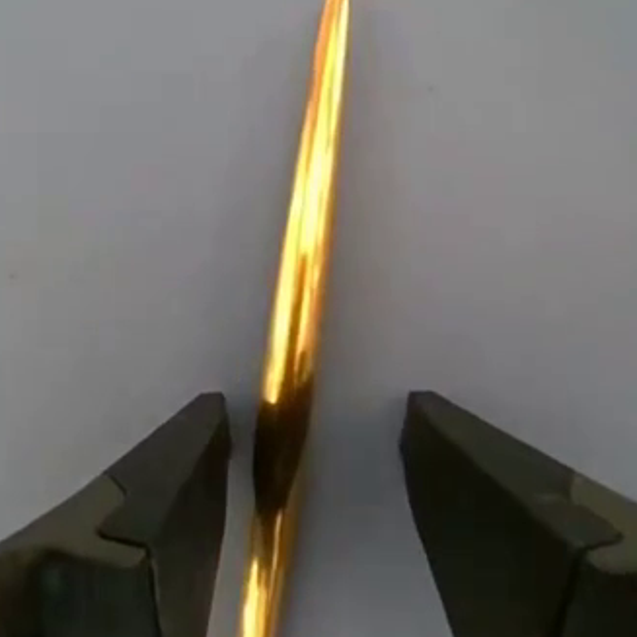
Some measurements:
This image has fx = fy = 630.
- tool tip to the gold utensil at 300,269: 0.03 meters
